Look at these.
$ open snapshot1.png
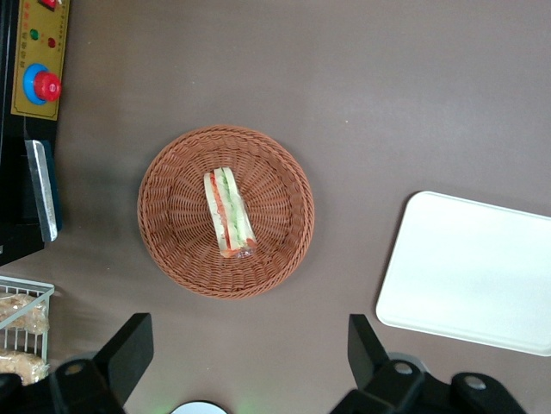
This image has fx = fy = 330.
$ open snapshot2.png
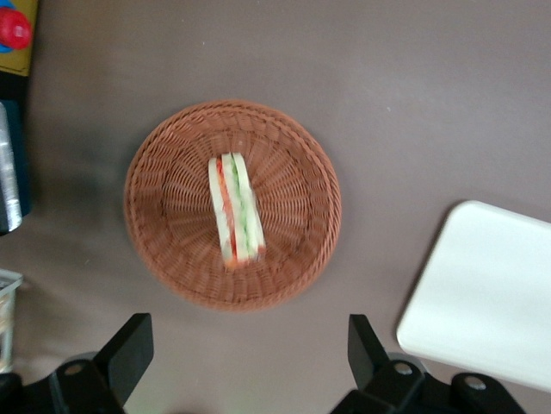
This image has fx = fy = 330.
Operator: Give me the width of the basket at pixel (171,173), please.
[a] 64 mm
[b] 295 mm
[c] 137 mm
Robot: [b] 295 mm
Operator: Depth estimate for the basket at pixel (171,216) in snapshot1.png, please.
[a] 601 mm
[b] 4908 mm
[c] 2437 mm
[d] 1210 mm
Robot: [a] 601 mm
